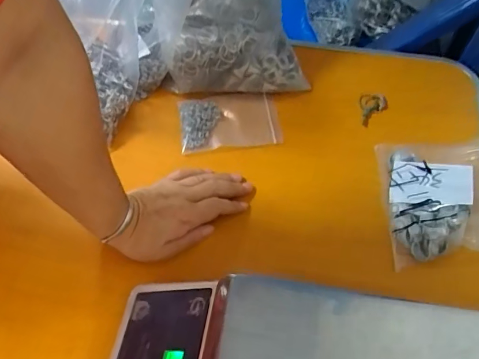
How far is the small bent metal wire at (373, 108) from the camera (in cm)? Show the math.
Endpoints: (367, 94), (367, 126)
True size ≈ 4.0 cm
Size in the image = 126 - 94 = 32 px
Focal length ≈ 400 px
Depth = focal length × true size / size in the image = 400 × 4.0 / 32 = 50.0 cm
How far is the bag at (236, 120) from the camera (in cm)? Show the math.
Endpoints: (180, 127), (277, 116)
True size ≈ 12.0 cm
Size in the image = √((277 - 180)² + (127 - 116)²) = 98 px
Depth = focal length × true size / size in the image = 400 × 12.0 / 98 = 49.0 cm
